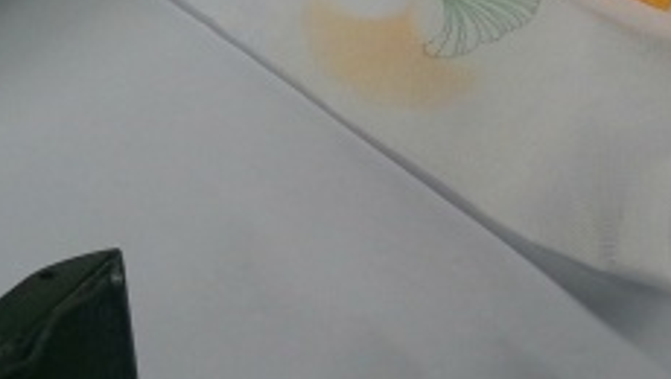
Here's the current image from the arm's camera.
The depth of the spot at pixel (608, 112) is 16 cm.
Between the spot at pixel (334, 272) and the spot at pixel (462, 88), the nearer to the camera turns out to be the spot at pixel (334, 272).
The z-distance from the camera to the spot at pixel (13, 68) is 19 cm.
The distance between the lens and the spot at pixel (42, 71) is 19 cm.
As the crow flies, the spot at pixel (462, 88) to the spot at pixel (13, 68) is 13 cm.
